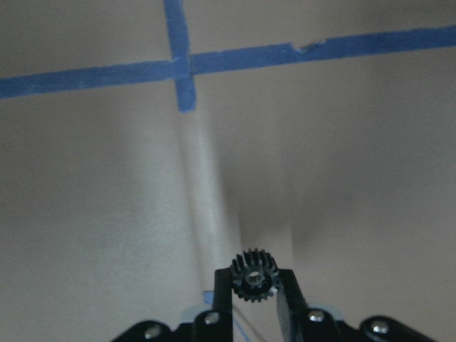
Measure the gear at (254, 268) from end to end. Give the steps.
Physical span ~ 2.3 cm
Edges: (251, 249), (259, 300)
Span in pixels = sqrt((259 - 251)**2 + (300 - 249)**2) = 52 px
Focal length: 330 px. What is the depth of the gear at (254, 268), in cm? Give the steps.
Distance from the camera = focal length * physical span / span in pixels = 330 * 2.3 / 52 = 14.6 cm
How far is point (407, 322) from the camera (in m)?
0.190
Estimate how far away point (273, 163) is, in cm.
17.4
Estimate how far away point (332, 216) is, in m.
0.179
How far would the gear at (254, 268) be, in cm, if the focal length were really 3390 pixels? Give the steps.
Distance from the camera = focal length * physical span / span in pixels = 3390 * 2.3 / 52 = 149.9 cm
